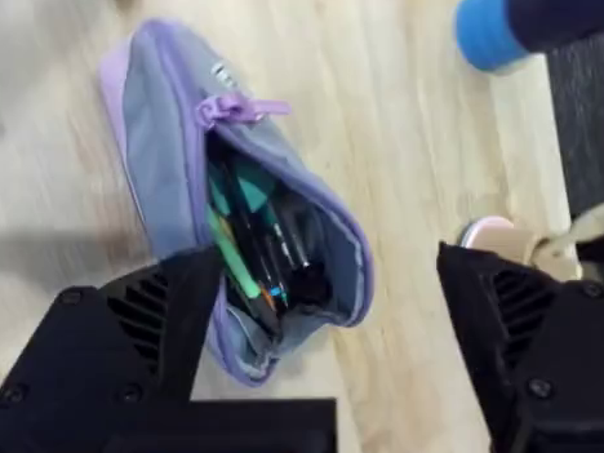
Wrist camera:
Input: The unzipped bag at [169, 151] — depth? Tell me briefly.
Output: Maybe 9.4 in.
Input: I'd like the distance from the camera to the point at [145, 138]. Answer in a sentence.
Output: I'd estimate 10.1 in.
Input: If you stretched a string from the unzipped bag at [169, 151] straight to the point at [515, 189], how long would it be? Tell me briefly.
Output: Roughly 14.2 in.
Input: Between the point at [515, 189] and the point at [205, 58], which is nearer the lens? Answer in a sentence.
Output: The point at [205, 58] is closer.
Input: Distance of the point at [9, 349] from the lens? Tell me briefly.
Output: Looks like 11.3 in.
